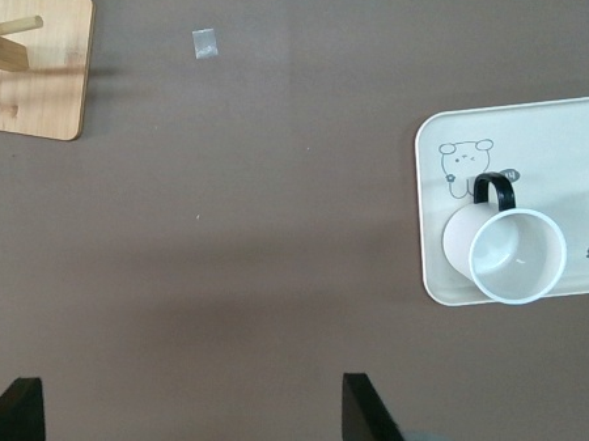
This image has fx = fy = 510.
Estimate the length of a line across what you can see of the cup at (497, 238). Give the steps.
Actual size ≈ 11.6 cm
Edges: (463, 207), (552, 288)
Size in pixels = sqrt((552 - 463)^2 + (288 - 207)^2) = 120 px
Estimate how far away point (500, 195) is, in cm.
49.2
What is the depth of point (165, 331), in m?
0.592
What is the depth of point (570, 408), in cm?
59.0
